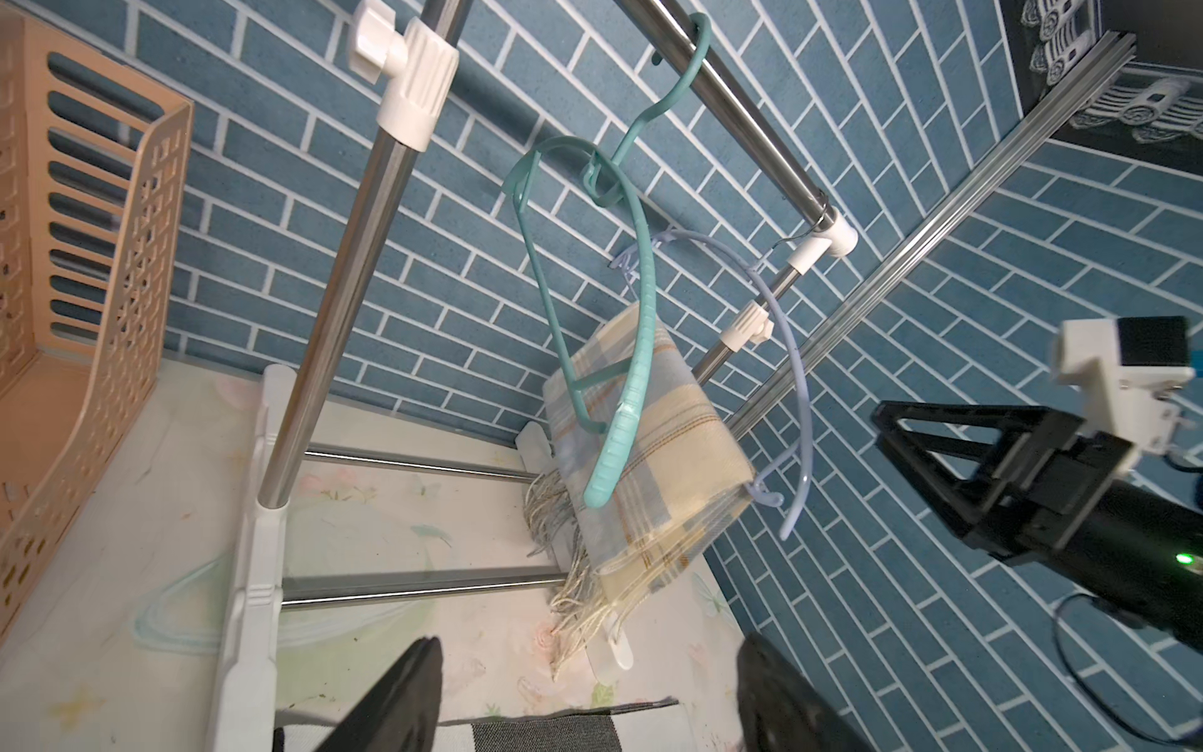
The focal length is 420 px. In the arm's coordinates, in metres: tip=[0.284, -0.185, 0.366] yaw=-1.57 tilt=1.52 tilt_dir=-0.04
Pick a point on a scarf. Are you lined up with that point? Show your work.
Scarf: pixel (683, 443)
Going straight down, the gripper lands: below the image
Error right in the image ≈ 0.161 m
Error up in the image ≈ 0.272 m
Image right, in the arm's axes = (cos(yaw), sin(yaw)) = (cos(-1.57), sin(-1.57)) = (0.001, -1.000)
Image up, in the arm's axes = (-sin(yaw), cos(yaw)) = (1.000, 0.001)
Move = error right × image right + error up × image up = 0.161 × (0.001, -1.000) + 0.272 × (1.000, 0.001) = (0.272, -0.161) m
Goal = tip + move = (0.284, -0.185) + (0.272, -0.161) = (0.556, -0.346) m
Distance to move = √(0.272² + (-0.161)²) = 0.316 m
Lined up (within 0.02 m)? 0.316 ≥ 0.02, so no
